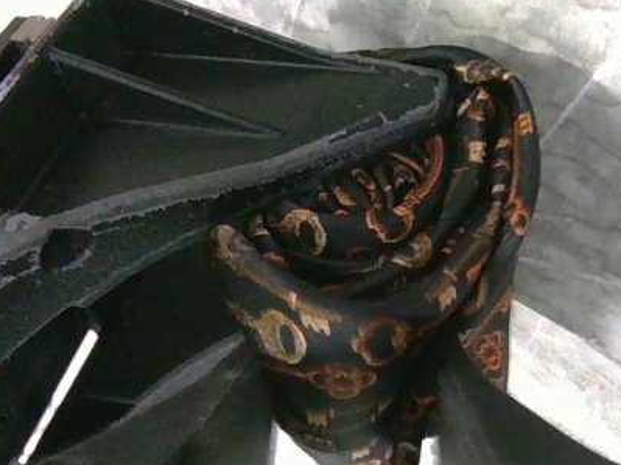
What depth would a depth sensor at the camera report for the spot at column 242, row 386? Answer: 106 mm
What depth would a depth sensor at the camera report for the spot at column 543, row 459? Answer: 73 mm
What depth would a depth sensor at the camera report for the spot at column 256, row 160? Answer: 131 mm
What depth would a depth sensor at the camera report for the spot at column 86, row 383? Answer: 161 mm
What depth would a depth sensor at the camera report for the spot at column 333, row 167? Answer: 128 mm
What depth would a depth sensor at the camera report for the spot at column 293, row 185? Answer: 128 mm
